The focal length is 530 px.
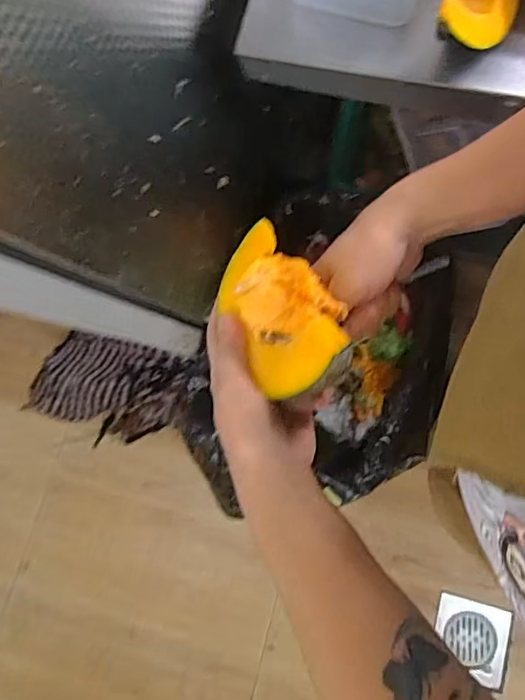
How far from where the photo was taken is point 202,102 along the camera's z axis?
62.5 centimetres

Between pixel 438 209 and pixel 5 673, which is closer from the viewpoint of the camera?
pixel 438 209

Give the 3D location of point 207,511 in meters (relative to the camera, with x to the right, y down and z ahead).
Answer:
(-0.104, 0.341, 1.284)

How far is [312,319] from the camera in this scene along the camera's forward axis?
33.7cm

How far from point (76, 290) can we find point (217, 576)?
0.940 metres

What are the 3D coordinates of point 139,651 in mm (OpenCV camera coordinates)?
(-245, 635, 1323)

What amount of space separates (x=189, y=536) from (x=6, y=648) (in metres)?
0.495

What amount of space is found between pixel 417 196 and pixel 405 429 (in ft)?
1.693

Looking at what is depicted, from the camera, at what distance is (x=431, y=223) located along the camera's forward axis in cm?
34.3

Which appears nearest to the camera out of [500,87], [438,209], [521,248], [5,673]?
[521,248]

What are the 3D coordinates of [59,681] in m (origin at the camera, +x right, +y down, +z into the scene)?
(-0.416, 0.693, 1.351)

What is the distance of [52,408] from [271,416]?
121.2 cm

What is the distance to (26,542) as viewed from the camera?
1.421m

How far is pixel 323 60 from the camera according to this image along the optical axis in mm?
482

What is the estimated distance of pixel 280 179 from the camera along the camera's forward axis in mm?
770

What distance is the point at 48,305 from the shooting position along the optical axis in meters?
0.474

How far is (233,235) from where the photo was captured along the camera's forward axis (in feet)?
2.536

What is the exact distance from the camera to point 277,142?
72.9cm

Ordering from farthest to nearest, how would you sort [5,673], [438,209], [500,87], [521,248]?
[5,673] > [500,87] > [438,209] > [521,248]

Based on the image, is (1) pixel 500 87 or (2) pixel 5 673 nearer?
(1) pixel 500 87

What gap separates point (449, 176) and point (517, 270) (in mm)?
109

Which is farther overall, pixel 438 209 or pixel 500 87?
pixel 500 87

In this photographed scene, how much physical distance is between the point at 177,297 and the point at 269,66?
309mm
